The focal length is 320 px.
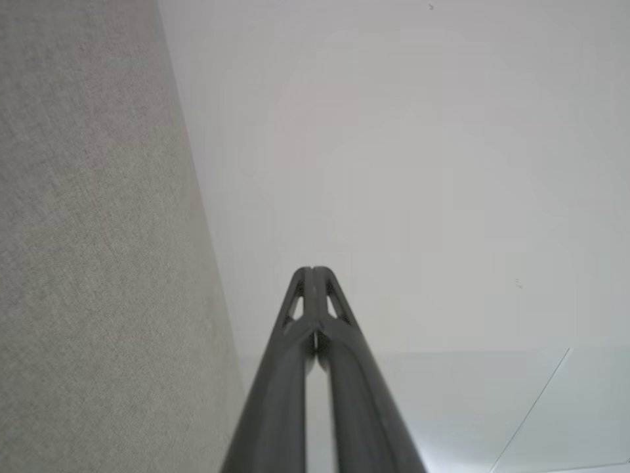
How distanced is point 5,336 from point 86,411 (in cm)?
7.7

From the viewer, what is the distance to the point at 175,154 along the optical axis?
30.8 cm

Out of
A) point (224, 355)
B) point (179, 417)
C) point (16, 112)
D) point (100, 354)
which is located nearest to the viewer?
point (16, 112)

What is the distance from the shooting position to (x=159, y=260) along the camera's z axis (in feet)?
0.897

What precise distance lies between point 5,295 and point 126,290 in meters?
0.086

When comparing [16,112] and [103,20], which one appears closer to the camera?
[16,112]

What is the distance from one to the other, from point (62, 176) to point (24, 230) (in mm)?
37

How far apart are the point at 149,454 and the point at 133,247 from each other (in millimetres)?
167

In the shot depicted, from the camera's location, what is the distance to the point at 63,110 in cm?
17.3

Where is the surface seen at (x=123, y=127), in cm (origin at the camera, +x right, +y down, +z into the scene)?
(-13.7, -7.8, 22.5)

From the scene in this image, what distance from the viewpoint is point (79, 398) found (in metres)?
0.187

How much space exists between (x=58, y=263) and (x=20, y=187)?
0.044 meters

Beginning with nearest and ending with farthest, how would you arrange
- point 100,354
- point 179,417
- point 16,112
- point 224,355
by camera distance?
point 16,112 < point 100,354 < point 179,417 < point 224,355

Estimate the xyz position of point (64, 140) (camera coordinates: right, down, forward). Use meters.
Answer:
(-0.140, -0.053, 0.174)

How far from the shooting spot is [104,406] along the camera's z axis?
20.7 centimetres

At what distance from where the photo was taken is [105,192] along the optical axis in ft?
0.682

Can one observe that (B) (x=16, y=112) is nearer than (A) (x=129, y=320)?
Yes

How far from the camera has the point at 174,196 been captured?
0.993 feet

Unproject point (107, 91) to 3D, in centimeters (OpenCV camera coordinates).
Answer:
(-13.9, -9.7, 20.9)

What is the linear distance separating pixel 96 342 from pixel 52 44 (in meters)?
0.174

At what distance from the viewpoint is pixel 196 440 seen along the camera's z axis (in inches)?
13.53

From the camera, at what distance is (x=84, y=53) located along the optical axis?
0.189 m

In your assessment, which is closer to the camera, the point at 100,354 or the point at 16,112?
the point at 16,112
